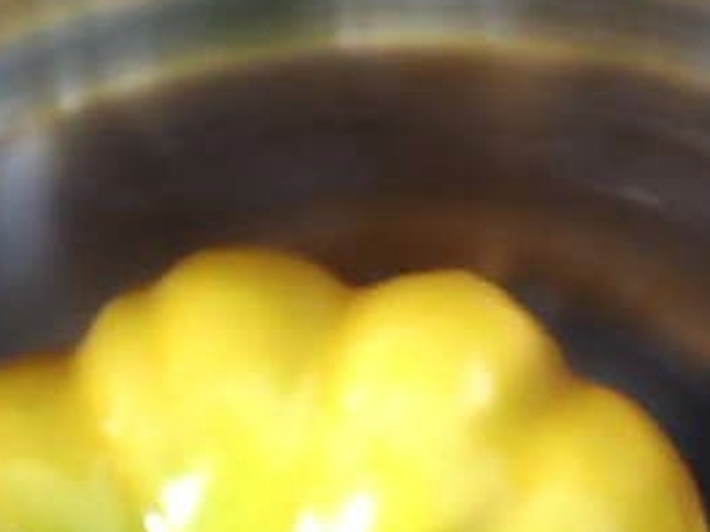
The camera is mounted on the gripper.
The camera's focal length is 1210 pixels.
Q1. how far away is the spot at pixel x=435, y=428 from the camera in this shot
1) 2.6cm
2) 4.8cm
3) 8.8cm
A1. 3) 8.8cm

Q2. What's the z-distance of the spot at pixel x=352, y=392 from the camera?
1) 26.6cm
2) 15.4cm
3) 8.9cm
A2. 3) 8.9cm

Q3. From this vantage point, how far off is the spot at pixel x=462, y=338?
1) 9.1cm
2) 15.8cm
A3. 1) 9.1cm

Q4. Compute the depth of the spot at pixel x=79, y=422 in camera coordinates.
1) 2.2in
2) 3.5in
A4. 2) 3.5in

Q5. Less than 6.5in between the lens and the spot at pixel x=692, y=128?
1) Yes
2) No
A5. 1) Yes

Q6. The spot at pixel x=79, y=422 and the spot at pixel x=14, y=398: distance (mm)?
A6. 6mm

